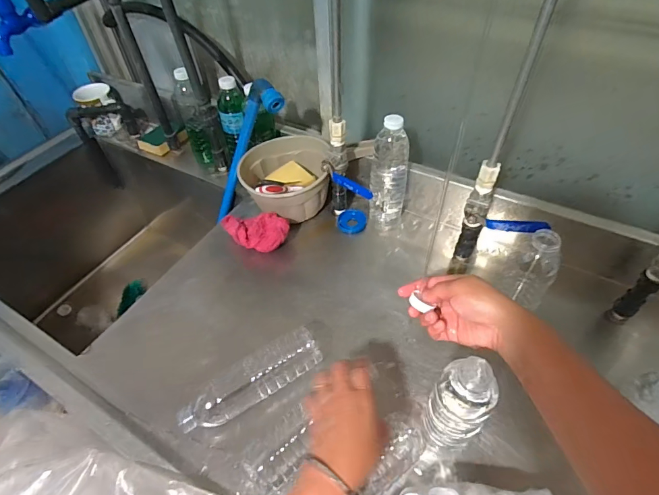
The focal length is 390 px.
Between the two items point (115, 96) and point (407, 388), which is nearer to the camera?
point (407, 388)

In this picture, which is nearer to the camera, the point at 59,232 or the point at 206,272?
the point at 206,272

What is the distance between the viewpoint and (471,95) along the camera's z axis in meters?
0.669

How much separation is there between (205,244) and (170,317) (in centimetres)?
14.9

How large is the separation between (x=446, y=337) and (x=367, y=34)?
21.81 inches

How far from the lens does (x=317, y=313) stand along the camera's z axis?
64.8 centimetres

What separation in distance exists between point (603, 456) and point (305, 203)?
0.557 metres

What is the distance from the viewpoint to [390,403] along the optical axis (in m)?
0.541

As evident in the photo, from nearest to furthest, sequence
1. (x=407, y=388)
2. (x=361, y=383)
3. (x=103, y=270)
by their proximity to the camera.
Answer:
(x=361, y=383)
(x=407, y=388)
(x=103, y=270)

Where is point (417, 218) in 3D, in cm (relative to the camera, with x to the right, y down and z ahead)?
(17.1, -5.6, 76.0)

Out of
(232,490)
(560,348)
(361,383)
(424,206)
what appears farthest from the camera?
(424,206)

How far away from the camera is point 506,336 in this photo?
39.1 cm

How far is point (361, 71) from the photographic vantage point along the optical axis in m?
0.753

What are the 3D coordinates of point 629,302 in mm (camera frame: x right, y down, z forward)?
(444, 82, 581)

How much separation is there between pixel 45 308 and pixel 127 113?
568 millimetres

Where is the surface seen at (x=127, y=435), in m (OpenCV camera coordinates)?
(-0.274, 0.254, 0.526)

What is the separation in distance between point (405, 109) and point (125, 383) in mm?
666

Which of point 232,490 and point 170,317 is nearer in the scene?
point 232,490

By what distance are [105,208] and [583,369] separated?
1217 millimetres

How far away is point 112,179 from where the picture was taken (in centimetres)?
113.1

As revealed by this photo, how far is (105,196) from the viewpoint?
113.5 centimetres

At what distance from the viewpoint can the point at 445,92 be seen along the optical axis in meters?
0.697

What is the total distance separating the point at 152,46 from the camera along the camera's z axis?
87.4 cm
